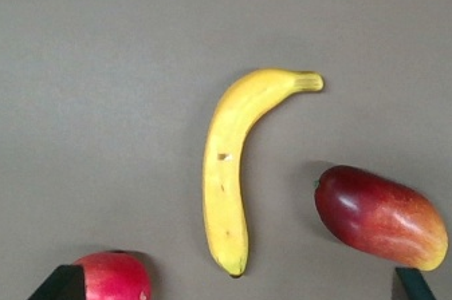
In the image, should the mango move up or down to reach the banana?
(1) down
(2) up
(2) up
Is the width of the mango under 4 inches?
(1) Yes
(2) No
(1) Yes
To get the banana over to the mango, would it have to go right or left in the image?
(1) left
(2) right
(2) right
